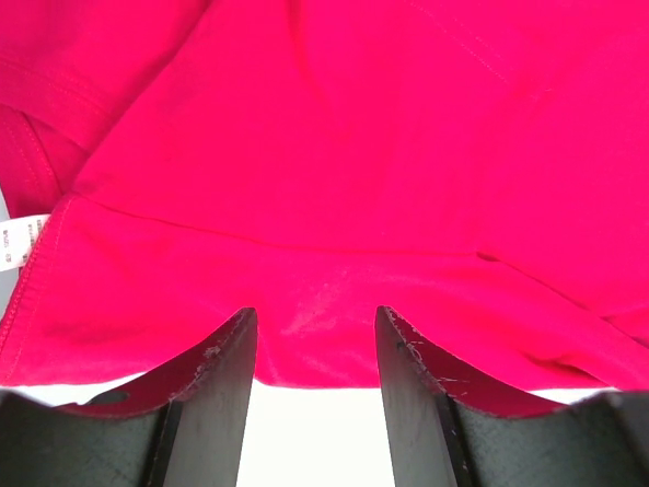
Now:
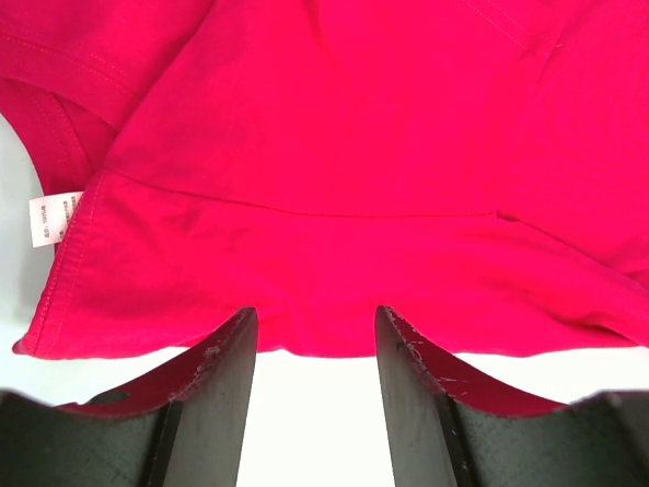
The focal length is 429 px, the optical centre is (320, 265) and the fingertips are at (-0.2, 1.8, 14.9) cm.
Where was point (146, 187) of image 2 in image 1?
[115, 213]
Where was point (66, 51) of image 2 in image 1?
[36, 69]
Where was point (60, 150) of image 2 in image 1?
[28, 170]
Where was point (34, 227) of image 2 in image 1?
out of view
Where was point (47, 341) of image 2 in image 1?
[5, 368]
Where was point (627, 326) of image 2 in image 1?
[600, 368]
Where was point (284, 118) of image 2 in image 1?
[262, 146]
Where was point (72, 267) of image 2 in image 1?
[34, 294]
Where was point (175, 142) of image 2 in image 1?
[148, 167]
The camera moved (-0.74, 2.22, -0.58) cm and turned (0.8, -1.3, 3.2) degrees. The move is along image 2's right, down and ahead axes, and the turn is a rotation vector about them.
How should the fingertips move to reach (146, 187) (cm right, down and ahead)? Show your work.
Same point in image 1: (115, 213)
Lens distortion: small
Corrected for the turn = (115, 213) rotated by (-0.8, 1.3, -3.2) degrees = (125, 231)
Shift in y = 231 - 187 = 44 px
Pixels from centre = 231 - 265 = -34 px
Depth = (focal length * move down - pixels from centre * move ahead) / shift = (429 * 2.22 - (-34) * (-0.58)) / 44 = (952.38 - 19.72) / 44 = 932.66 / 44 = 21.2 cm
Right of the camera = (x - centre x) * depth / focal length = (146 - 320) * 21.2 / 429 = -8.6 cm
Down from the camera = (y - centre y) * depth / focal length = (187 - 265) * 21.2 / 429 = -3.9 cm
From the fingertips = (right, down, depth) - fingertips = (-8.6, -3.9, 21.2) - (-0.2, 1.8, 14.9) = (-8.4, -5.7, 6.3) cm
Would the fingertips close on that exact spot? no
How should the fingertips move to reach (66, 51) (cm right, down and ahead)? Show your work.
Same point in image 1: (36, 69)
Lens distortion: small
Corrected for the turn = (36, 69) rotated by (-0.8, 1.3, -3.2) degrees = (41, 95)
Shift in y = 95 - 51 = 44 px
Pixels from centre = 95 - 265 = -170 px
Depth = (focal length * move down - pixels from centre * move ahead) / shift = (429 * 2.22 - (-170) * (-0.58)) / 44 = (952.38 - 98.6) / 44 = 853.78 / 44 = 19.4 cm
Right of the camera ~ -11.6 cm
Down from the camera ~ -9.8 cm
From the fingertips = (right, down, depth) - fingertips = (-11.6, -9.8, 19.4) - (-0.2, 1.8, 14.9) = (-11.4, -11.6, 4.5) cm
Would the fingertips close on that exact spot? no
